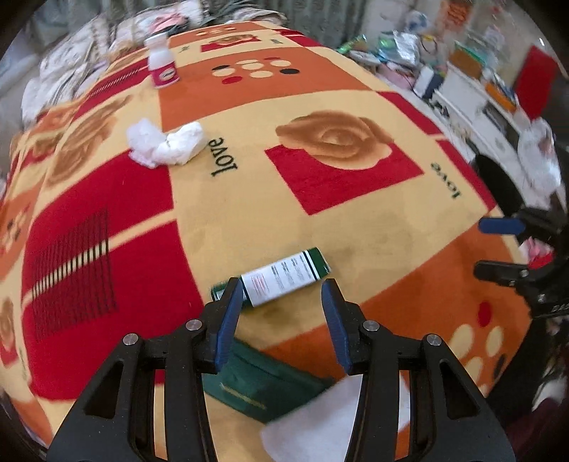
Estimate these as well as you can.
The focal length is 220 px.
Seen from the camera, the dark green flat packet at [259, 384] lies at a depth of 11.2 cm.
For point [197, 343] versus the crumpled white tissue at [165, 144], closer to the camera is point [197, 343].
The distance of the dark green flat packet at [259, 384] from point [292, 400] is about 2.3 cm.
